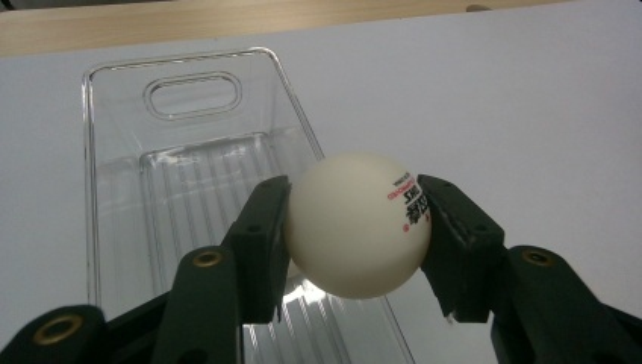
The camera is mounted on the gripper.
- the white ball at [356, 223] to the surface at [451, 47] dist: 343mm
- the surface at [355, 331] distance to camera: 187mm
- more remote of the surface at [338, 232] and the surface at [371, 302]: The surface at [371, 302]
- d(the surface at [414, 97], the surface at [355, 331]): 207mm
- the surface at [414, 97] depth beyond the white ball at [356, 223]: 228mm
